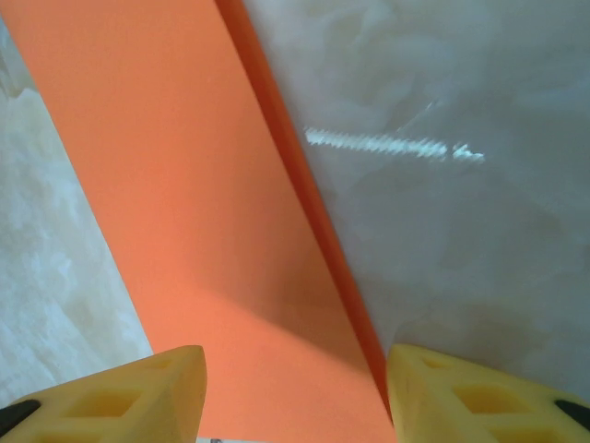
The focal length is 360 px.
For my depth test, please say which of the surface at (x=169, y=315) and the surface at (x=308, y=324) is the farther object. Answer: surface at (x=169, y=315)
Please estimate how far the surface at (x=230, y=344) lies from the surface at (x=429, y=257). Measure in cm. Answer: 7.3
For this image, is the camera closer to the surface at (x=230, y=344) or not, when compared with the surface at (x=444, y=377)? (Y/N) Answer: N
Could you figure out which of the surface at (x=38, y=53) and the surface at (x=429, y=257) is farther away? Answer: surface at (x=38, y=53)
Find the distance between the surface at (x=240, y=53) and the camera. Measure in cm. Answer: 9.5
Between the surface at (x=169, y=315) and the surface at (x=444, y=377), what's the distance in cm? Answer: 10.0
